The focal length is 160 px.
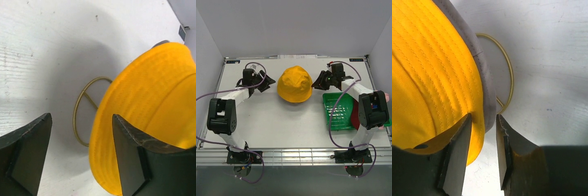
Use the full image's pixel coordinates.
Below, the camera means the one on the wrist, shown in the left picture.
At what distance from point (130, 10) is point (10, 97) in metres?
0.309

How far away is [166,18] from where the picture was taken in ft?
1.710

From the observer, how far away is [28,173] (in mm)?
93

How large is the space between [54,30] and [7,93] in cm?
10.6

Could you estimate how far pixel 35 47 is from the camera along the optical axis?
20.1cm

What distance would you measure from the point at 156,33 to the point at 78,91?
341mm

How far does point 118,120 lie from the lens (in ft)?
0.407

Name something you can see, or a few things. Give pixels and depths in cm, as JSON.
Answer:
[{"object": "yellow brim", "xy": [126, 99], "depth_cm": 17.7}]

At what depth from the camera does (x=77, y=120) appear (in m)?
0.287

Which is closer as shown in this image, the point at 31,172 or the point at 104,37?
the point at 31,172

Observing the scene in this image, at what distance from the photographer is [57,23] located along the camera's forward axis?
22.0 cm

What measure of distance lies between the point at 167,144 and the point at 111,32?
11.01 inches

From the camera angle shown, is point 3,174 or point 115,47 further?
point 115,47

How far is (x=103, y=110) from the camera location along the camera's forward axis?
176 mm

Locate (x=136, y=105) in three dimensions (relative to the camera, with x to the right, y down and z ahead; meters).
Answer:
(0.041, 0.008, 0.175)

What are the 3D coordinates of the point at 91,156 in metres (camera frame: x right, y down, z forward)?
(-0.008, 0.069, 0.186)

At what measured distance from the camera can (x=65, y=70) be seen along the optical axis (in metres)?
0.245

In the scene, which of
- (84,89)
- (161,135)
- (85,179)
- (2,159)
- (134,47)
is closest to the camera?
(2,159)
